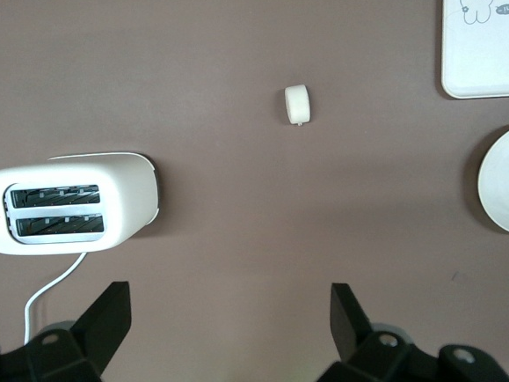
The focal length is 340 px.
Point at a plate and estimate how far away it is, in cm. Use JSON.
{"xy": [504, 183], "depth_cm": 58.9}
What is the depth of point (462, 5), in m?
0.553
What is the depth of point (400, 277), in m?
0.626
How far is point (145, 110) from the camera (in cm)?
60.4
